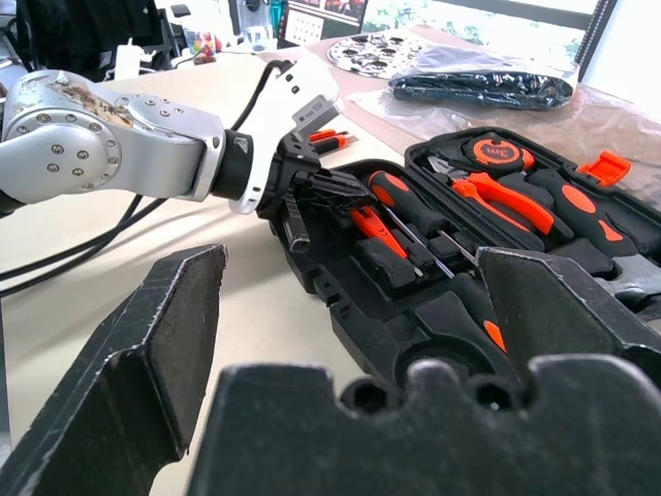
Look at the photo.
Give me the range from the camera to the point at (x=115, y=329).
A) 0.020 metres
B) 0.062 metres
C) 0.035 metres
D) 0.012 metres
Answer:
B) 0.062 metres
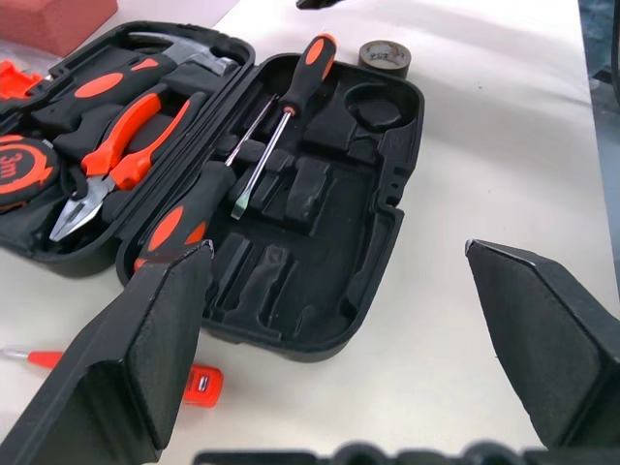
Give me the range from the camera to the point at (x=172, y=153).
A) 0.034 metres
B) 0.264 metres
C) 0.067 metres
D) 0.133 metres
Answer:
B) 0.264 metres
